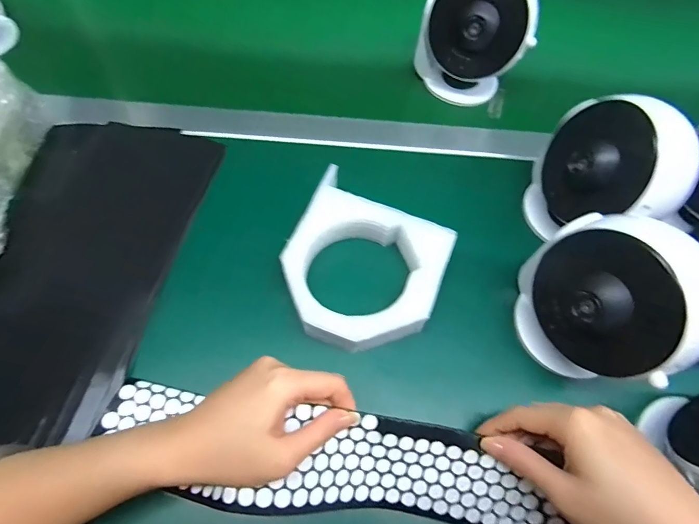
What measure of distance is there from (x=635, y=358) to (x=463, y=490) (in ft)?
0.449

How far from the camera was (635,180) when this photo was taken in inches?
11.08

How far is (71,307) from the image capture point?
1.199ft

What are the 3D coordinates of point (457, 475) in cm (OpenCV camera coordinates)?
(7.1, 13.9, 25.9)

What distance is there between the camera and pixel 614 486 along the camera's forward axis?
195 mm

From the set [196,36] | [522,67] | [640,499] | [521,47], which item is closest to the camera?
[640,499]

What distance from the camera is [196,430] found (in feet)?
0.757

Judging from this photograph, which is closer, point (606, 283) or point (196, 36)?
point (606, 283)

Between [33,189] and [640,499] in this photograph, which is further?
[33,189]

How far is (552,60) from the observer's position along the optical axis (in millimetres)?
1046

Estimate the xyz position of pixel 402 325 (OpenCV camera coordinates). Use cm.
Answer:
(4.0, 4.8, 29.7)

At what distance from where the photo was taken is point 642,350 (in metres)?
0.237

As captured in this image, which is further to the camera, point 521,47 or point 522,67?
point 522,67

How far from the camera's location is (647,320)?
0.766 ft

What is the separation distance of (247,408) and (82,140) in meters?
0.323

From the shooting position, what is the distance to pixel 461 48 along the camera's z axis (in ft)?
1.325

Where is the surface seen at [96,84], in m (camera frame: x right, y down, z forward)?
(-0.530, -0.373, 0.870)

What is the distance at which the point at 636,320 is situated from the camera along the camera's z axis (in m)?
0.239

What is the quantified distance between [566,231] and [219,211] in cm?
29.4

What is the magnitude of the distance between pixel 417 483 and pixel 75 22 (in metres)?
0.978

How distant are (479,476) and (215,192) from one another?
0.321 metres

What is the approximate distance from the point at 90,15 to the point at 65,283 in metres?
0.691

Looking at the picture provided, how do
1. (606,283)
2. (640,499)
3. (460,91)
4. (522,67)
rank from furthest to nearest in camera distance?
(522,67) → (460,91) → (606,283) → (640,499)
